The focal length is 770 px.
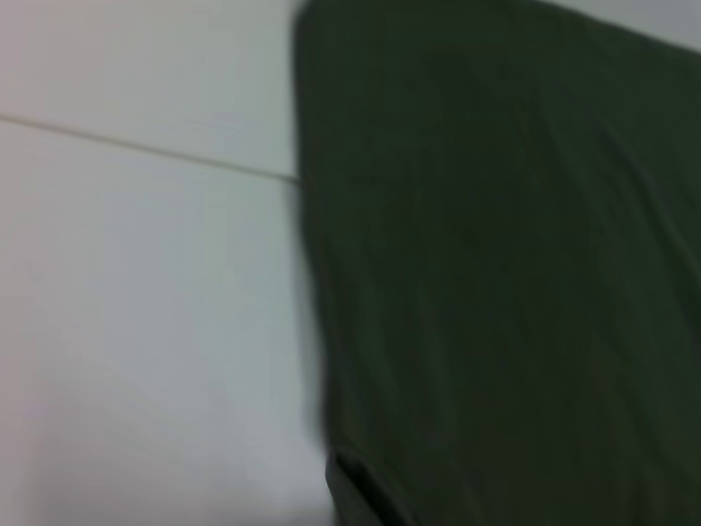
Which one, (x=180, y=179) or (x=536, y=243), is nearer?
(x=180, y=179)

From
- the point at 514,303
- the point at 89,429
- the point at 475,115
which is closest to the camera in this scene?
the point at 89,429

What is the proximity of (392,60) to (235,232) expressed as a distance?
18.8 centimetres

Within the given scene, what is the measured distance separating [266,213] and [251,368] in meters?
0.09

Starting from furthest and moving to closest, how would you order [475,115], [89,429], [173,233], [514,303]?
[475,115]
[514,303]
[173,233]
[89,429]

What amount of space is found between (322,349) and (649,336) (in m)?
0.20

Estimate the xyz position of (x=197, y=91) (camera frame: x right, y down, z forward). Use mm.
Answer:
(-81, -91, 409)

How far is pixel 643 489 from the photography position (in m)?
0.37

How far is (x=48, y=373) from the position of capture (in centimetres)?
28.8

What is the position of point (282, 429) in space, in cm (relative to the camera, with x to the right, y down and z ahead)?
(-2.8, 6.7, 31.3)

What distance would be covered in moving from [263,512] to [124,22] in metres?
0.27

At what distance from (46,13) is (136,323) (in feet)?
0.61

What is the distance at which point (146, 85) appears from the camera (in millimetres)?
396

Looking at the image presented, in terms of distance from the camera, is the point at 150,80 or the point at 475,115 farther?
the point at 475,115

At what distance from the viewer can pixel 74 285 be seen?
313 millimetres

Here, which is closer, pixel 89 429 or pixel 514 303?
pixel 89 429

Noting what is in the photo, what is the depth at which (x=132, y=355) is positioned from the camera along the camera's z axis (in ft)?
1.00

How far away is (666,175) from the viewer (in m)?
0.55

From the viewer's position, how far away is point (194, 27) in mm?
438

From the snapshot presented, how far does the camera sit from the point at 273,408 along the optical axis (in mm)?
317

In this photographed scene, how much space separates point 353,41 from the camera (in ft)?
1.58

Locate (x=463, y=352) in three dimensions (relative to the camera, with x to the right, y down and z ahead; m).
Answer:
(0.054, 0.043, 0.372)

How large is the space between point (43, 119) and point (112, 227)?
2.57 inches
